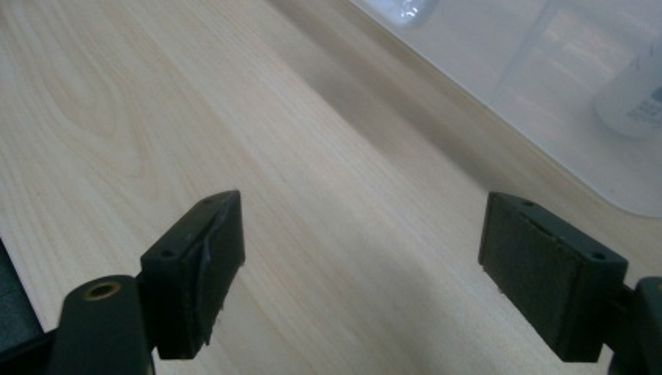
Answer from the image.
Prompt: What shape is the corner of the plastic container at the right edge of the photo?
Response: Rounded

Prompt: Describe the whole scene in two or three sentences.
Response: A light wood-grain tabletop fills most of the view, with two black gripper fingers reaching in from the lower left and lower right. Part of a clear plastic container with a few items in it is visible at the upper right. Nothing is held between the fingers.

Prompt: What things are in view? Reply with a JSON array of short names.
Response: ["wood-grain tabletop", "left gripper finger", "right gripper finger", "clear plastic container", "white object with printed text"]

Prompt: What's the depth to the box wall at (547, 94) (cm)?
Response: about 17 cm

